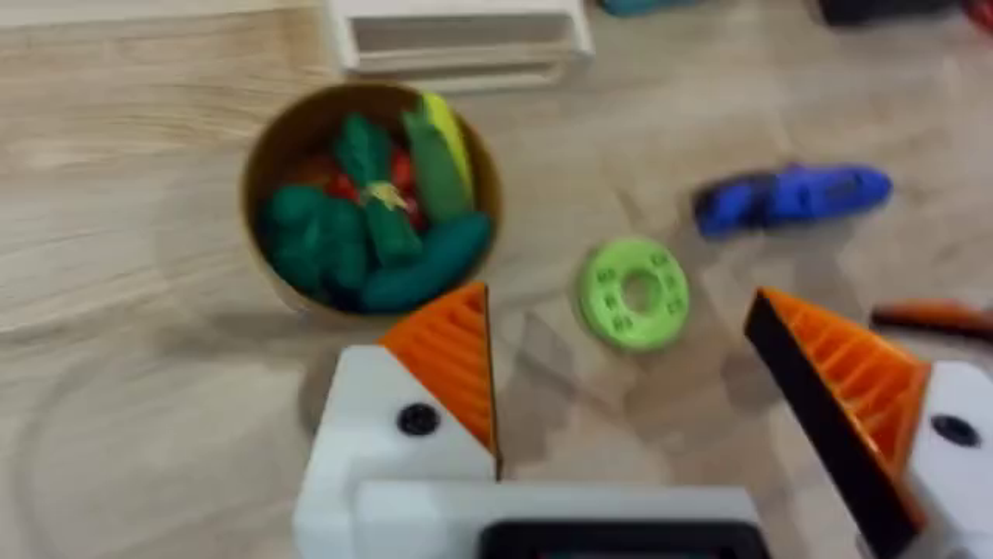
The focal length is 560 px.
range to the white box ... 16 inches.
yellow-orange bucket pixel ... <273, 143>
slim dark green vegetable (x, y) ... <422, 267>
